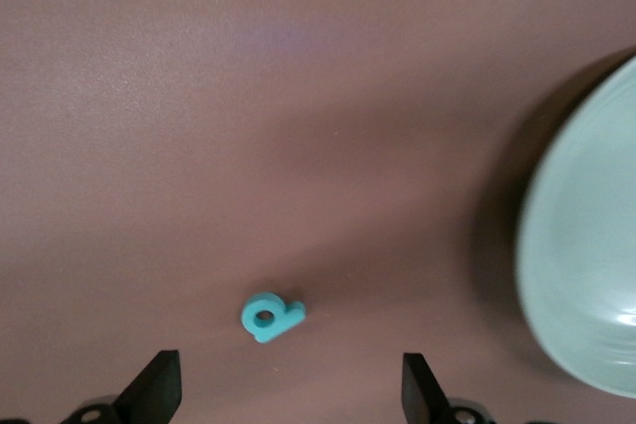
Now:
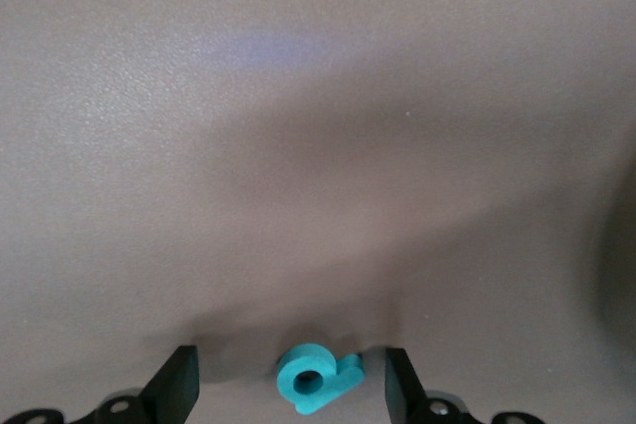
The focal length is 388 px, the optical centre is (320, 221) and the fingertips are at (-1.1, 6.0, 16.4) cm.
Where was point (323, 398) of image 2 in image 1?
[275, 331]
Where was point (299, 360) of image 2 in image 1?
[258, 303]
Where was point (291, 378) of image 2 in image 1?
[251, 315]
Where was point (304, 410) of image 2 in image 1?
[261, 339]
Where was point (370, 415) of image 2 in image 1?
[310, 346]
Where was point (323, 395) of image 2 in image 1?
[275, 328]
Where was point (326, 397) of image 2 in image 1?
[277, 330]
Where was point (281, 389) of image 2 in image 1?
[244, 323]
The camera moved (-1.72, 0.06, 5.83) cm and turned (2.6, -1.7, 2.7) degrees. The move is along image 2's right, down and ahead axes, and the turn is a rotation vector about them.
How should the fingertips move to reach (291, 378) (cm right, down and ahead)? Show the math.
Match in image 1: (251, 315)
Lens distortion: small
Without the rotation = (251, 315) rotated by (-2.6, 1.7, -2.7) degrees = (267, 336)
Shift in y = 336 - 378 = -42 px
Pixels from centre = 336 - 221 = 115 px
Depth = (focal length * move down - pixels from centre * move ahead) / shift = (388 * 0.06 - 115 * 5.83) / (-42) = (23.28 - 670.45) / (-42) = -647.17 / (-42) = 15.4 cm
Right of the camera = (x - centre x) * depth / focal length = (291 - 320) * 15.4 / 388 = -1.2 cm
Down from the camera = (y - centre y) * depth / focal length = (378 - 221) * 15.4 / 388 = 6.2 cm
From the fingertips = (right, down, depth) - fingertips = (-1.2, 6.2, 15.4) - (-1.1, 6.0, 16.4) = (-0.1, 0.2, -1.0) cm
Between the fingers? yes
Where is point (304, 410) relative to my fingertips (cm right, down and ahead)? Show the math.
Match in image 1: (261, 339)
Lens distortion: small
Without the rotation = (261, 339) rotated by (-2.6, 1.7, -2.7) degrees = (278, 360)
Shift in y = 360 - 410 = -50 px
Pixels from centre = 360 - 221 = 139 px
Depth = (focal length * move down - pixels from centre * move ahead) / shift = (388 * 0.06 - 139 * 5.83) / (-50) = (23.28 - 810.37) / (-50) = -787.09 / (-50) = 15.7 cm
Right of the camera = (x - centre x) * depth / focal length = (304 - 320) * 15.7 / 388 = -0.6 cm
Down from the camera = (y - centre y) * depth / focal length = (410 - 221) * 15.7 / 388 = 7.6 cm
From the fingertips = (right, down, depth) - fingertips = (-0.6, 7.6, 15.7) - (-1.1, 6.0, 16.4) = (0.5, 1.6, -0.7) cm
Between the fingers? maybe
